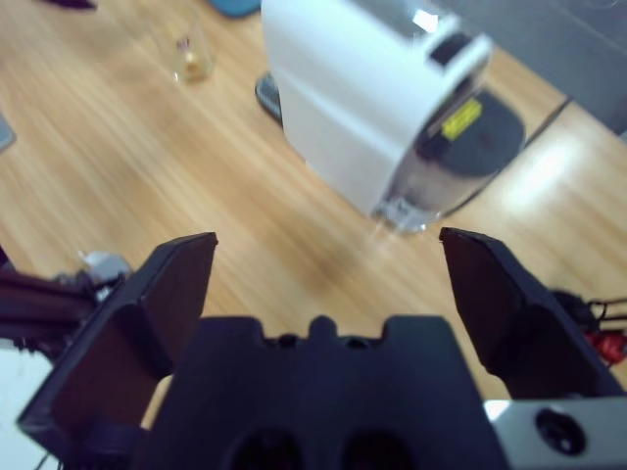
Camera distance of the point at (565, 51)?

157.5 cm

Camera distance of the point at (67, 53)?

46.7 cm

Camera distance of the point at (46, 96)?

44.1 cm

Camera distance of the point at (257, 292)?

37.1 cm

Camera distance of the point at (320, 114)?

30.7 cm

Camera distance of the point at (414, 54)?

21.4 cm

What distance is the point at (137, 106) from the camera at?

44.2 cm

